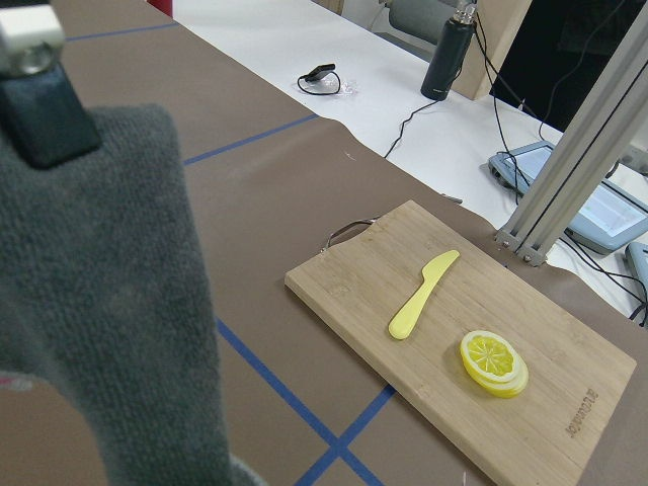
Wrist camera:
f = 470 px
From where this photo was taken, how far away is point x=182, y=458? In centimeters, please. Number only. 14.0
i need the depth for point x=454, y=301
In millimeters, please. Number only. 526
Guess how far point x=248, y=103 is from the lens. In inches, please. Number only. 30.7
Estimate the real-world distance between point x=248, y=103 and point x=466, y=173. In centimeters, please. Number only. 47.0
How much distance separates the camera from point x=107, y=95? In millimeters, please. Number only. 711
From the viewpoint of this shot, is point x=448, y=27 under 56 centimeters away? Nope
